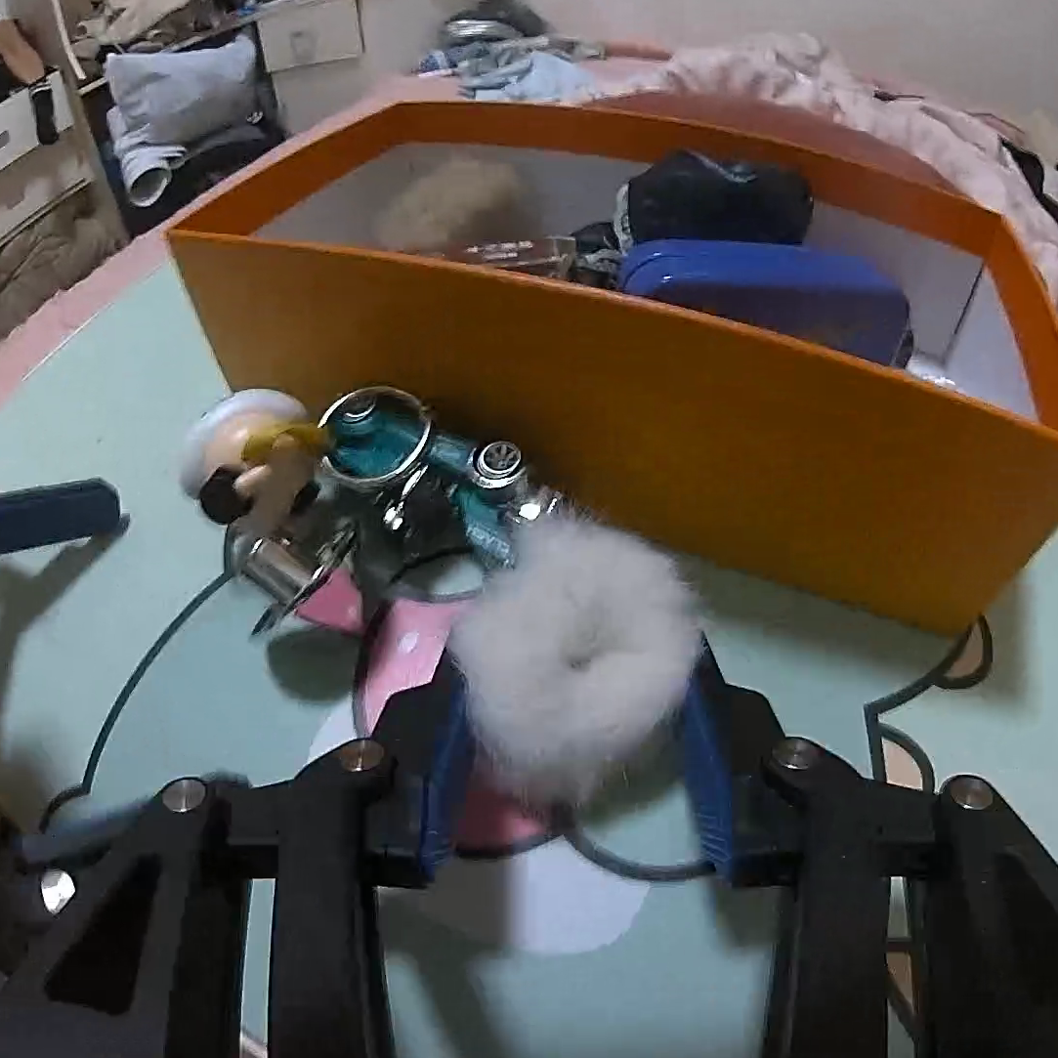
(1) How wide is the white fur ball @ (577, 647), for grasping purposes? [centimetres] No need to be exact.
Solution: 4 cm.
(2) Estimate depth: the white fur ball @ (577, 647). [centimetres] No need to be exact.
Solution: 10 cm.
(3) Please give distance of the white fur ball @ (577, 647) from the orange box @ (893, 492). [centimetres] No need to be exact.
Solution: 7 cm.
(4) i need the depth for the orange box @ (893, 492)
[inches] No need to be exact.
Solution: 4 in.
